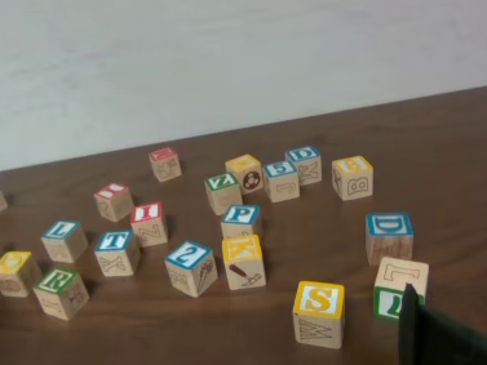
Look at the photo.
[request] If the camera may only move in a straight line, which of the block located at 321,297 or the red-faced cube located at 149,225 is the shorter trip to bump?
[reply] the block
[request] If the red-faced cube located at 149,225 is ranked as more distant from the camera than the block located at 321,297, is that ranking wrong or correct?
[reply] correct
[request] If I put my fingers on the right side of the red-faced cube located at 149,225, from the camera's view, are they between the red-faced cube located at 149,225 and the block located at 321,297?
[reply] yes
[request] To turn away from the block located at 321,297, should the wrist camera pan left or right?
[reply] left
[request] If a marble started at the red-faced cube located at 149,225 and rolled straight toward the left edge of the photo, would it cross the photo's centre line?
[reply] no
